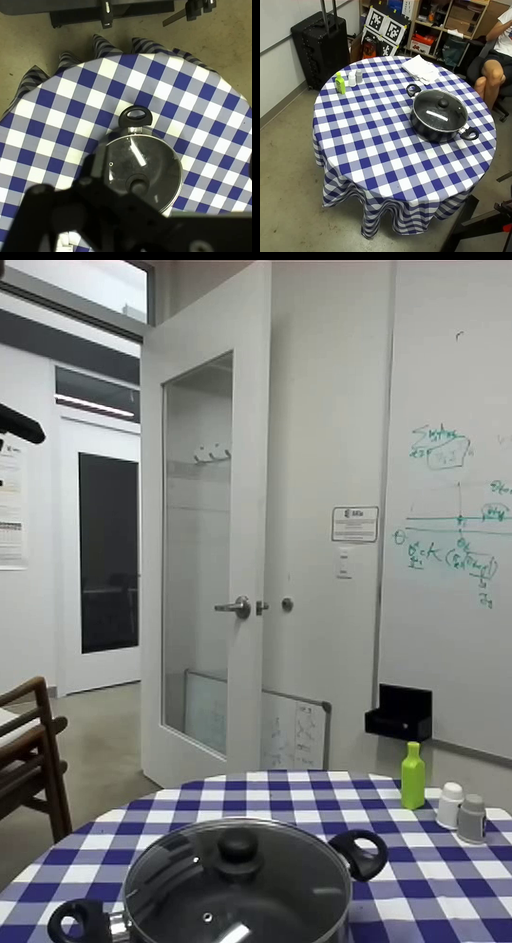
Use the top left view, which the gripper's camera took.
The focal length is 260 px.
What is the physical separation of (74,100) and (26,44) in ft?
2.637

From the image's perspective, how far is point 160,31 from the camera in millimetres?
1351

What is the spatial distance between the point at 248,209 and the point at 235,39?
963 mm

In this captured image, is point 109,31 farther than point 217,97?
Yes

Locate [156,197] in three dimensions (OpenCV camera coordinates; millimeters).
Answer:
(82, 194, 692)

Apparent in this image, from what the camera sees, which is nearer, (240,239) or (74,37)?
(240,239)

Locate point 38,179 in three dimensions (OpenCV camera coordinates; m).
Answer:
(-0.249, 0.155, 0.740)

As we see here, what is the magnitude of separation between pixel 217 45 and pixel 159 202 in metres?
1.054

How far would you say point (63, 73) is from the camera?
0.658 metres

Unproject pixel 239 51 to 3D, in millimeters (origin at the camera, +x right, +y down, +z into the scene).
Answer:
(639, -421, 1433)

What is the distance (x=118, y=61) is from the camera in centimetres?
66.1

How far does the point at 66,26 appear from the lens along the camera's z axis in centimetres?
129.9

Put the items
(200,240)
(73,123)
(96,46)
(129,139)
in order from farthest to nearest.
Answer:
1. (96,46)
2. (73,123)
3. (129,139)
4. (200,240)

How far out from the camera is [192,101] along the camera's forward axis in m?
0.716

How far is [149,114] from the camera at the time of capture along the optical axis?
1.958 ft

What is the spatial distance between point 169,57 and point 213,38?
860mm

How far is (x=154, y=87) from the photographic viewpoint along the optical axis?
2.264 feet

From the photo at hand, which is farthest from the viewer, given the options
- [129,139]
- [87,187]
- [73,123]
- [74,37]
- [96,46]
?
[74,37]

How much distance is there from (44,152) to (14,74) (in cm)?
80.1

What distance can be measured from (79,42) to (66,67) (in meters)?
0.709

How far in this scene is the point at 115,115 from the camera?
0.702 m

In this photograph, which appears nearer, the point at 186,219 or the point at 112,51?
the point at 186,219

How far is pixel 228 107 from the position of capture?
0.736 metres
